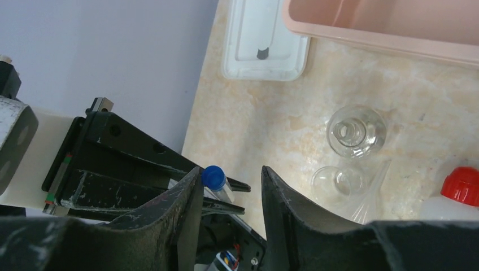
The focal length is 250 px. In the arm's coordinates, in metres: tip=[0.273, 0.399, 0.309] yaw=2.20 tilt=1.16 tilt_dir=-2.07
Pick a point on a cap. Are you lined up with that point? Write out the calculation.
Cap: at (460, 189)
Spot straight below the gripper: (372, 167)
Gap right in the image ≈ 0.097 m
Gap up in the image ≈ -0.022 m
Image right, in the arm's axes = (cos(yaw), sin(yaw)) = (cos(2.20), sin(2.20)) = (-0.589, 0.808)
Image up, in the arm's axes = (-sin(yaw), cos(yaw)) = (-0.808, -0.589)
Move = gap right × image right + gap up × image up = 0.097 × (-0.589, 0.808) + (-0.022) × (-0.808, -0.589) = (-0.039, 0.091) m
New position = tip + move = (0.273, 0.399) + (-0.039, 0.091) = (0.234, 0.490) m
Distance to move = √((-0.039)² + 0.091²) = 0.099 m
Lined up (within 0.02 m)? 0.099 ≥ 0.02, so no
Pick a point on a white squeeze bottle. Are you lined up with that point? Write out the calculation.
White squeeze bottle: at (453, 206)
Spot straight below the gripper: (372, 167)
Gap right in the image ≈ 0.089 m
Gap up in the image ≈ -0.040 m
Image right, in the arm's axes = (cos(yaw), sin(yaw)) = (cos(2.20), sin(2.20)) = (-0.589, 0.808)
Image up, in the arm's axes = (-sin(yaw), cos(yaw)) = (-0.808, -0.589)
Move = gap right × image right + gap up × image up = 0.089 × (-0.589, 0.808) + (-0.040) × (-0.808, -0.589) = (-0.020, 0.095) m
New position = tip + move = (0.273, 0.399) + (-0.020, 0.095) = (0.253, 0.494) m
Distance to move = √((-0.020)² + 0.095²) = 0.097 m
Lined up (within 0.02 m)? 0.097 ≥ 0.02, so no
